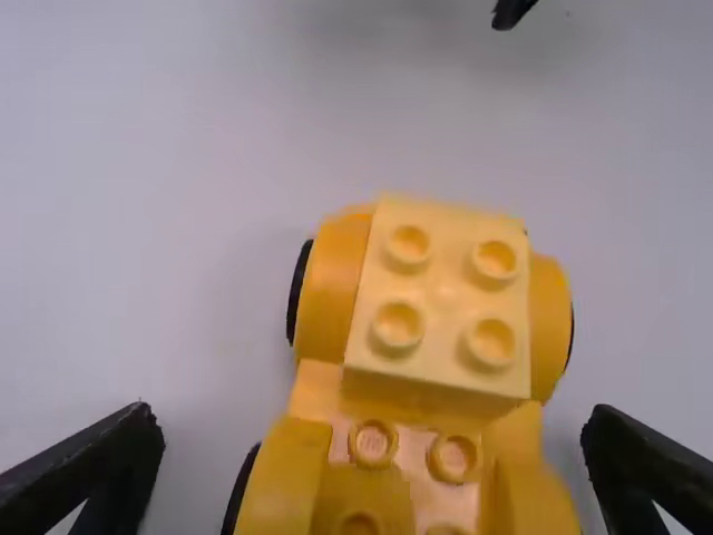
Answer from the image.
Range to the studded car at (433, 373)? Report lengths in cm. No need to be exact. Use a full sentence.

Measured from the camera, the studded car at (433, 373) is 7 centimeters away.

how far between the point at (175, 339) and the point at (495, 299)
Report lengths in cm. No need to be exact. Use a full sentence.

Between the point at (175, 339) and the point at (495, 299), the distance is 8 centimeters.

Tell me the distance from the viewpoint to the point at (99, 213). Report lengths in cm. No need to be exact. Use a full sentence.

The point at (99, 213) lies at roughly 13 centimeters from the camera.

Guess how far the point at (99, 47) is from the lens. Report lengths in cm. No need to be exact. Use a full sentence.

Looking through the camera, the point at (99, 47) is about 16 centimeters away.

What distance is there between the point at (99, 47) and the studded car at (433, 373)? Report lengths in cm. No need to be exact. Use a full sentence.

Measured point to point, the point at (99, 47) and the studded car at (433, 373) are 18 centimeters apart.

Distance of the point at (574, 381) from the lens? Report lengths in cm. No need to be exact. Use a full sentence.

Measured from the camera, the point at (574, 381) is 11 centimeters away.

